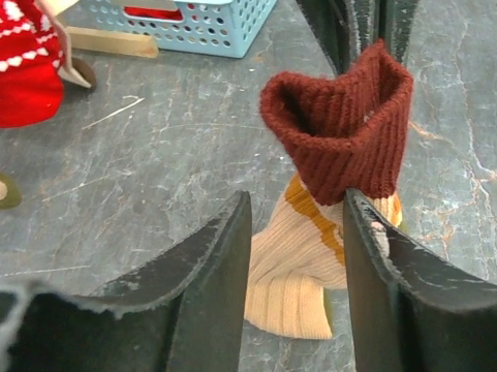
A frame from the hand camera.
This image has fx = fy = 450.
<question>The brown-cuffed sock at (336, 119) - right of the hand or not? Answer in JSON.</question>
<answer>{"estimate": true}</answer>
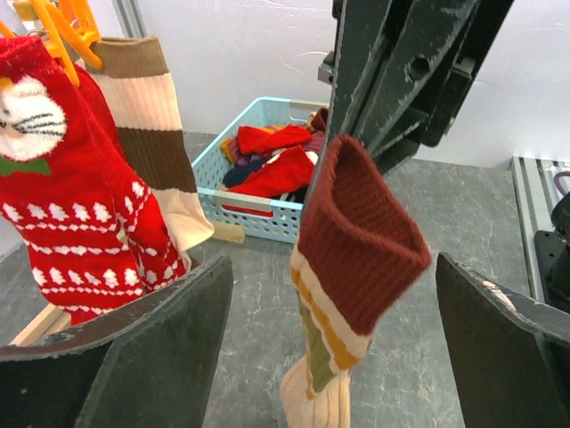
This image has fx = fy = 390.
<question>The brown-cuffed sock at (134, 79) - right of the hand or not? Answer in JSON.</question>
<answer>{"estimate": false}</answer>
